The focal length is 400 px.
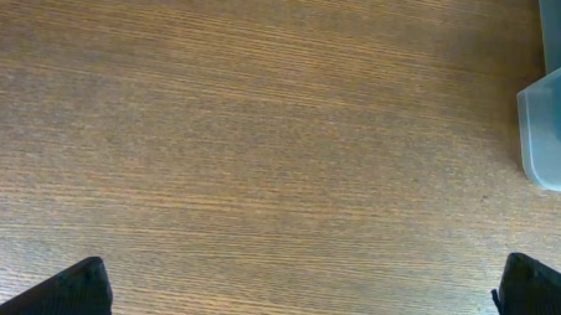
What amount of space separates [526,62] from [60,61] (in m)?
0.307

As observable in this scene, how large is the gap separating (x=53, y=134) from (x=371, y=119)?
7.56 inches

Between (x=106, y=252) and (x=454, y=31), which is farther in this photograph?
(x=454, y=31)

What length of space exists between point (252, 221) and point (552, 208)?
20.0 centimetres

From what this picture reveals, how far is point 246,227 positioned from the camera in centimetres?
24.6

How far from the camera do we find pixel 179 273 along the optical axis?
0.242 metres

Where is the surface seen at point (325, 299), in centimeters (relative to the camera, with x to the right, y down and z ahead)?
(2.8, 8.5, 24.6)

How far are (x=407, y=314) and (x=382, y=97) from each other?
13.7cm

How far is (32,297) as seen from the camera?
7.7cm

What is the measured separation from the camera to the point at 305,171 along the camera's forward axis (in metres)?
0.251

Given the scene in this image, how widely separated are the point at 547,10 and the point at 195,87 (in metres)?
0.248

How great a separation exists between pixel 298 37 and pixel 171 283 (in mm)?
169

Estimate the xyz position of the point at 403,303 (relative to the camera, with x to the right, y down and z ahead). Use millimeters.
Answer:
(76, 90, 248)

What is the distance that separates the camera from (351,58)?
260 millimetres

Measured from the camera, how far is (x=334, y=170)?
0.253 m

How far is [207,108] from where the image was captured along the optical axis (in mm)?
251

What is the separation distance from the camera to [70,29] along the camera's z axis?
250 millimetres

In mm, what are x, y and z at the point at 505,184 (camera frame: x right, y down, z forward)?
(150, 18, 259)

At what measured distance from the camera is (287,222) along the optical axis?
0.248m
